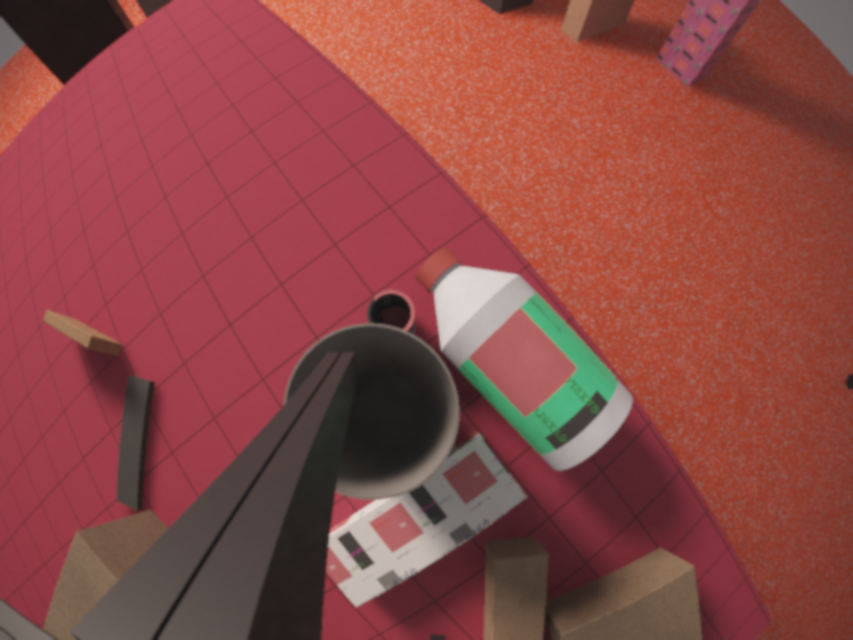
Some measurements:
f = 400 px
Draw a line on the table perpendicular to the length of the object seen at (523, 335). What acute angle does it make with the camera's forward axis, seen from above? roughly 47 degrees
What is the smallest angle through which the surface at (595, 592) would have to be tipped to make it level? roughly 90 degrees
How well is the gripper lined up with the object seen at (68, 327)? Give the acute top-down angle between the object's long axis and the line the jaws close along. roughly 18 degrees
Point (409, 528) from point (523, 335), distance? roughly 5.6 in
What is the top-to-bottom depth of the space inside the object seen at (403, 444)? roughly 4.4 in
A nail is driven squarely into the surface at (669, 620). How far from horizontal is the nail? roughly 90 degrees
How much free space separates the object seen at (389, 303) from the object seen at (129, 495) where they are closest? roughly 7.7 in
